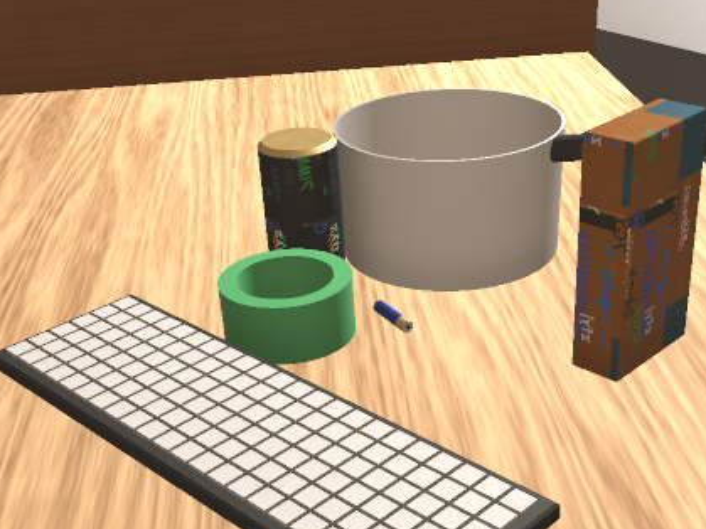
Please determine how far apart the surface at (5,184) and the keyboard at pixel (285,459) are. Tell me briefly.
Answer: 26.2 inches or so.
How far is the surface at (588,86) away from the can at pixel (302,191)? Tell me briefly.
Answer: About 25.6 inches.
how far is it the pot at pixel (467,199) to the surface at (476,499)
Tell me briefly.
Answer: approx 12.2 inches
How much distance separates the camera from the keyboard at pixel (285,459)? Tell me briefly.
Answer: It's about 26.0 inches away.
